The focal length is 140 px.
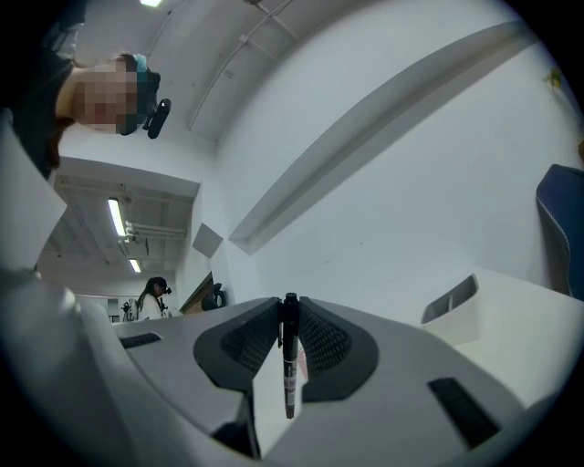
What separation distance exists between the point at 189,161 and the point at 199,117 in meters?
0.790

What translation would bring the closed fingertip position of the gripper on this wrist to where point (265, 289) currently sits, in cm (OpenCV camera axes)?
(-18.1, 35.5, 80.6)

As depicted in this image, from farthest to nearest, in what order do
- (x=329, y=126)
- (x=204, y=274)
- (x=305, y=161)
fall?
(x=204, y=274)
(x=305, y=161)
(x=329, y=126)

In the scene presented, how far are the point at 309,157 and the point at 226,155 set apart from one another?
3.624 feet

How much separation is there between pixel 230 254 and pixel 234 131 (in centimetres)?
128.9

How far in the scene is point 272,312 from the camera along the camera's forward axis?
97 millimetres

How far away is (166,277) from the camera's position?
4299 mm

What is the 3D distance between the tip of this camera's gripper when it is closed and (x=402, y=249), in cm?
53.4

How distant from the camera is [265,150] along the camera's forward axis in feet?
2.526

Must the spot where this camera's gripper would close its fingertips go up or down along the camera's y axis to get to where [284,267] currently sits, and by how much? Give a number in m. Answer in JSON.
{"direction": "down", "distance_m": 0.166}

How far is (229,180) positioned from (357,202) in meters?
1.040

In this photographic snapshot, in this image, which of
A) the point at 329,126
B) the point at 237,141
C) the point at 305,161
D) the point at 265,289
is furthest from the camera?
the point at 237,141

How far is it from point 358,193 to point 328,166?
0.735 ft

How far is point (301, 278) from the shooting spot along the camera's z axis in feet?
2.367

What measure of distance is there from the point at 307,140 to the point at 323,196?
27.7 centimetres

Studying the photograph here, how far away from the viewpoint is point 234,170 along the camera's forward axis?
104.6cm

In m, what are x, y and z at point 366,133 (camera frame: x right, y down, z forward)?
(0.361, -0.475, 0.536)

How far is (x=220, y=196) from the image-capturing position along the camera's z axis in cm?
119.3

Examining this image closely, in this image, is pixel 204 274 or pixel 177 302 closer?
pixel 204 274

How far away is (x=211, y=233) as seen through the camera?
99.3cm

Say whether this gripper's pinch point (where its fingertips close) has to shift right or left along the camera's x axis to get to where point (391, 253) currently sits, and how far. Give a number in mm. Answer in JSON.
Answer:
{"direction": "right", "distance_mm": 391}

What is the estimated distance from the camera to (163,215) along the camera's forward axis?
2.429 metres

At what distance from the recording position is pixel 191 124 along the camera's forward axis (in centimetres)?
134.6

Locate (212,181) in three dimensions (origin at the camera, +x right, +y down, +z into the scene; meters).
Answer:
(-0.806, -0.502, 1.236)

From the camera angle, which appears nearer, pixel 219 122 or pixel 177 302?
pixel 219 122

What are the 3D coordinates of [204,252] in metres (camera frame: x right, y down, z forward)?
(-0.814, 0.194, 1.157)

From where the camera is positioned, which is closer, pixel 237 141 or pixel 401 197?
pixel 401 197
